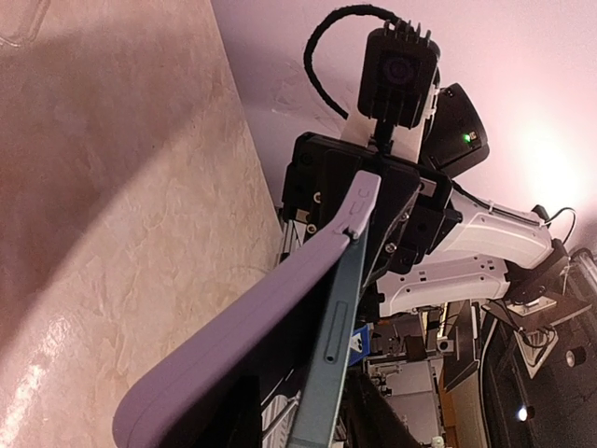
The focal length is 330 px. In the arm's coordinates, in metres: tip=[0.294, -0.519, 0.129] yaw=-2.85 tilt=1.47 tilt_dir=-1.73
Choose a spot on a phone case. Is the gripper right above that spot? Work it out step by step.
Phone case: at (245, 343)
Where the gripper would land: (59, 372)
Error right in the picture ~ -0.033 m (as if seen from straight overhead; perspective puts the point's pixel right of the landing spot)
Error up in the picture ~ 0.006 m
Picture right, in the arm's axes = (cos(yaw), sin(yaw)) = (cos(-2.85), sin(-2.85)) = (-0.958, -0.287)
Picture up, in the arm's axes = (-sin(yaw), cos(yaw)) = (0.287, -0.958)
Move = error right * picture right + error up * picture up = -0.033 * (-0.958, -0.287) + 0.006 * (0.287, -0.958) = (0.033, 0.004) m
Goal = tip + move = (0.294, -0.519) + (0.033, 0.004) = (0.327, -0.515) m
Length of the move = sqrt(0.033**2 + 0.004**2) = 0.033 m
Lined up (within 0.02 m)? 0.033 >= 0.02, so no
